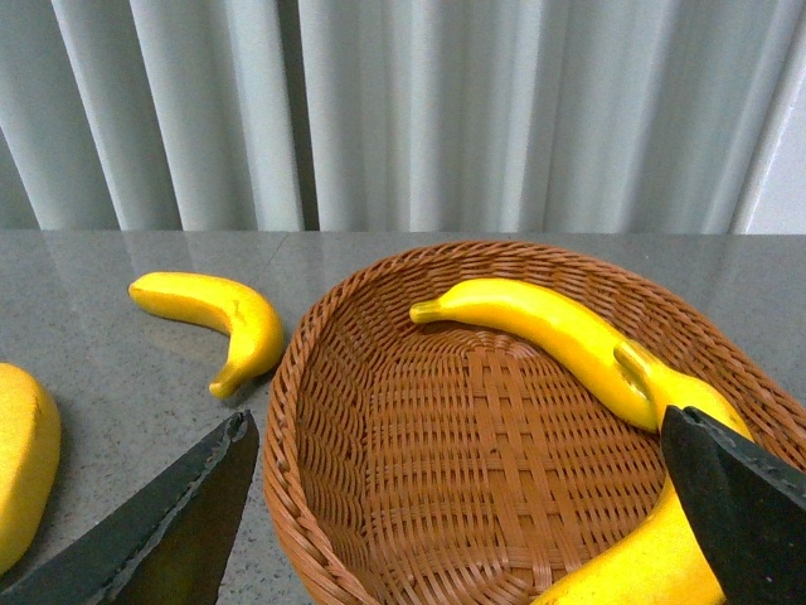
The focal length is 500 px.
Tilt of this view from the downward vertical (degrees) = 61
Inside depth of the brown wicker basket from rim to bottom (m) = 0.054
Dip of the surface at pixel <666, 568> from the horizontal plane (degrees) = 12
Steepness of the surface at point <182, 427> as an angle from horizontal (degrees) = 0
